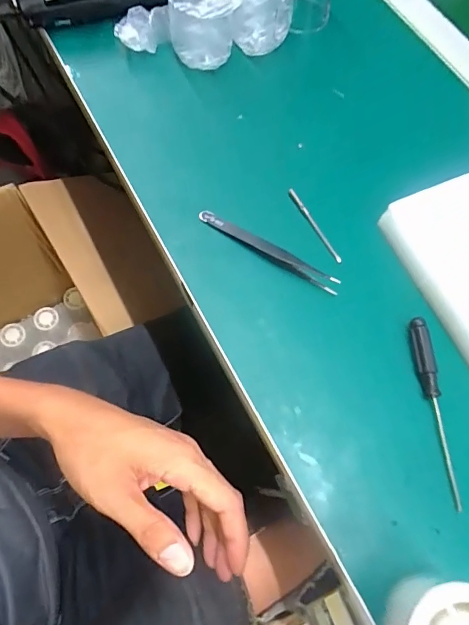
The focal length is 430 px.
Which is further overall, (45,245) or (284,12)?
(45,245)

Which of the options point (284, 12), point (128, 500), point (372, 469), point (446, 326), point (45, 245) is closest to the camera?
point (128, 500)

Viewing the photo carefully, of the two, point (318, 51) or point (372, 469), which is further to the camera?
point (318, 51)

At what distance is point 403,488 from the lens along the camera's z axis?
0.285 metres

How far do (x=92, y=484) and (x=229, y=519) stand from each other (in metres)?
0.091

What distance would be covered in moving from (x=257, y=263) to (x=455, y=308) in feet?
0.519

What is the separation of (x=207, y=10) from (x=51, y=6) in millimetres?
163

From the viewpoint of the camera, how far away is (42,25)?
17.92 inches

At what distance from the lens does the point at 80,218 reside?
0.772 metres

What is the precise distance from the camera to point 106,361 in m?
0.518

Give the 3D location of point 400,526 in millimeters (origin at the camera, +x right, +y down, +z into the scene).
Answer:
(108, 141, 276)

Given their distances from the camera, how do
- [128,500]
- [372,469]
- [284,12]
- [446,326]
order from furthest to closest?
[284,12] > [446,326] > [372,469] > [128,500]

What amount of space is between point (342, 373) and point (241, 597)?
0.265 m

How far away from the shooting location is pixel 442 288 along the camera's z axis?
1.106 feet

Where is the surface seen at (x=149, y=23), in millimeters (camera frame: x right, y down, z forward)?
(-82, -278, 430)

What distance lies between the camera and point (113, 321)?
0.675 meters

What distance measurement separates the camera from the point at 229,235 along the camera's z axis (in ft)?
1.177

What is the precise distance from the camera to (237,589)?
416 millimetres

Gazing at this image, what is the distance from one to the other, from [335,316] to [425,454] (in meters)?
0.118

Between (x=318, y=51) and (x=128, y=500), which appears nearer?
(x=128, y=500)

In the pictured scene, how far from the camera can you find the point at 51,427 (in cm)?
28.5

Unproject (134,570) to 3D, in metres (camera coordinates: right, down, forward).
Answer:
(-0.095, 0.245, 0.403)

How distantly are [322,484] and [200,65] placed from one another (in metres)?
0.400
